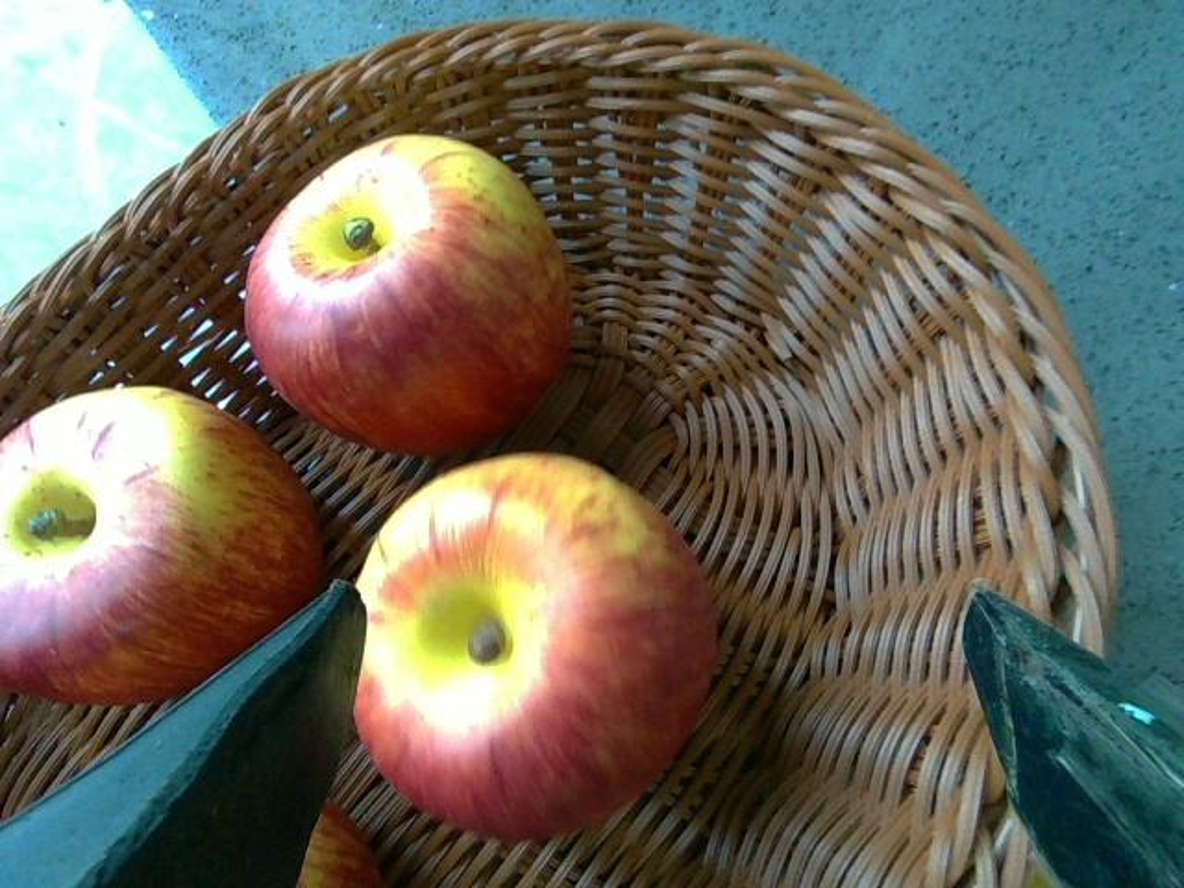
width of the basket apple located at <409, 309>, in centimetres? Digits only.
7.2

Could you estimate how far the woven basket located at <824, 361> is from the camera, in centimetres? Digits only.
20.7

